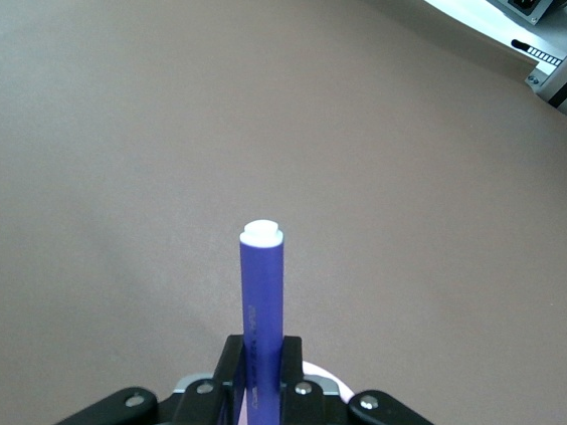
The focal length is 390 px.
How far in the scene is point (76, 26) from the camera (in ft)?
1.261

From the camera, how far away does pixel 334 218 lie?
30.5 centimetres

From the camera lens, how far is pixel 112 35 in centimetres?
38.2

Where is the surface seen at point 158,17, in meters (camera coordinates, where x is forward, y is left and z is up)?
(0.397, 0.128, 0.199)

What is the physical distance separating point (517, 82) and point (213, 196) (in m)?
0.323

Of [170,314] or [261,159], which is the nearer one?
[170,314]

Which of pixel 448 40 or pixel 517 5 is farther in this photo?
pixel 517 5

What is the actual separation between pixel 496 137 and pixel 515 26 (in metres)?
0.177

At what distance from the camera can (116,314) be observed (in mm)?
262

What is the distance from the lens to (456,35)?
413 millimetres

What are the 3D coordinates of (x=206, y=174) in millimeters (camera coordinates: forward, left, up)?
(317, 62, 31)

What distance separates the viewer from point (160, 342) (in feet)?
0.840

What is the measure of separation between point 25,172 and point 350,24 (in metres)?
0.338

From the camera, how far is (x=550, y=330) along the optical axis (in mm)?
275

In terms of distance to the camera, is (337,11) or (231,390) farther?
(337,11)

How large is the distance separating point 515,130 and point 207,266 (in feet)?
0.998

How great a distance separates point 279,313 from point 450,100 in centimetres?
31.4

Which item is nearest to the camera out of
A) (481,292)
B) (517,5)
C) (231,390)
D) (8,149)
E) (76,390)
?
(231,390)

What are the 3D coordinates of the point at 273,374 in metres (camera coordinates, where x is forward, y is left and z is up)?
(0.147, 0.004, -0.061)

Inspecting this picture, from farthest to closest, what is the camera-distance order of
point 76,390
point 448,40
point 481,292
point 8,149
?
point 448,40 > point 8,149 > point 481,292 > point 76,390

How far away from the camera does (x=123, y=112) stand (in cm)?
34.1

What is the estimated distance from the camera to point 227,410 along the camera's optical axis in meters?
0.124

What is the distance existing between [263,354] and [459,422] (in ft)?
0.579
